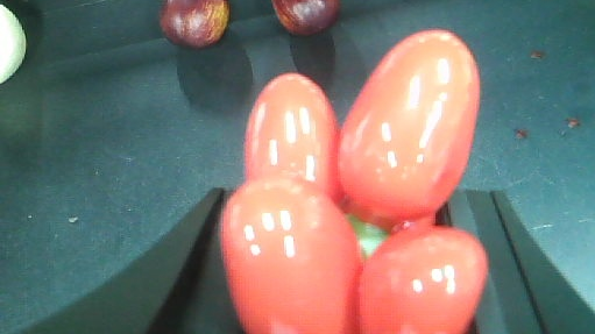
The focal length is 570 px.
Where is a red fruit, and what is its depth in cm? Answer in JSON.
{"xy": [291, 249], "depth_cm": 8.1}
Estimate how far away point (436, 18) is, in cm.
59.9
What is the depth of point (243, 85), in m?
0.55
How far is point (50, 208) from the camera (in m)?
0.48
